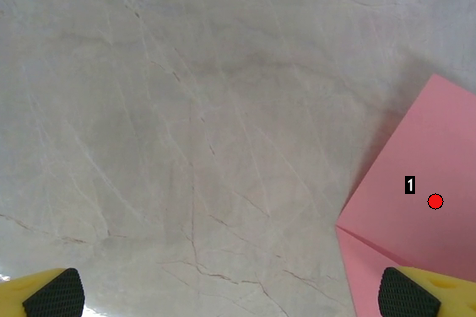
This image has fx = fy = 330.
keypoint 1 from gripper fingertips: 6.7 inches
